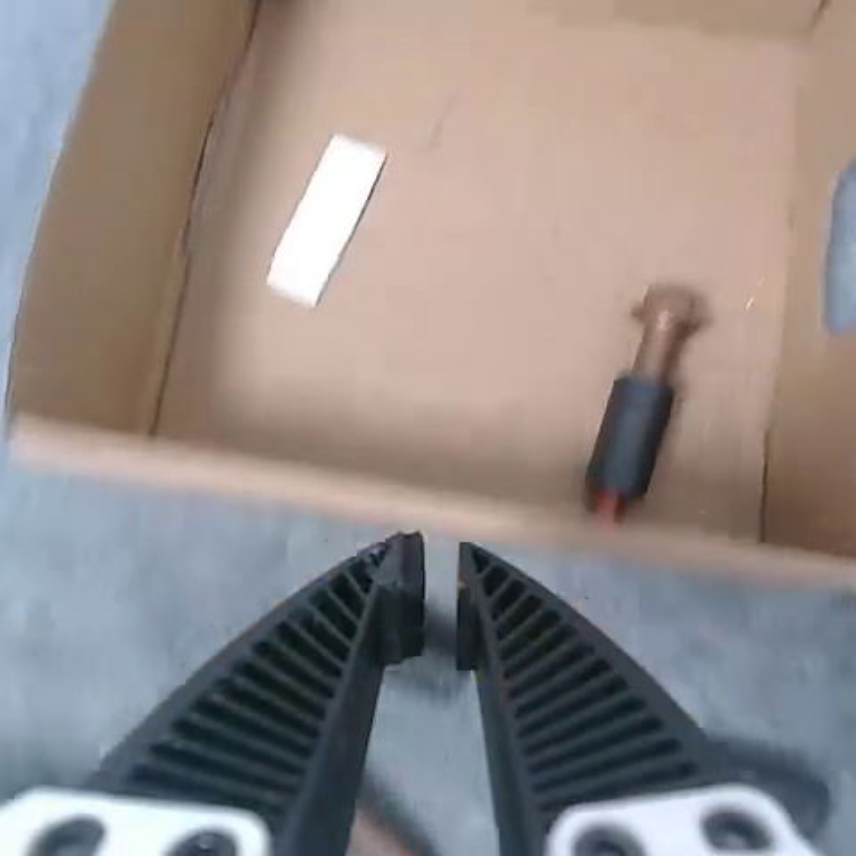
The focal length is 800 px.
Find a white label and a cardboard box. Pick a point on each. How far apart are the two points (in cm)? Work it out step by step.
White label: pixel (329, 220), depth ≈ 25.1 cm
Cardboard box: pixel (346, 468), depth ≈ 23.7 cm
Gap across the image ≈ 7.7 cm
Depth gap = 25.1 − 23.7 = 1.4 cm
Distance = √(gap across the image² + depth gap²) = √(7.7² + 1.4²) = 7.8 cm
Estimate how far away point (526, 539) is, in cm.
16.9
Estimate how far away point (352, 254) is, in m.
0.250
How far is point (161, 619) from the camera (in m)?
0.230
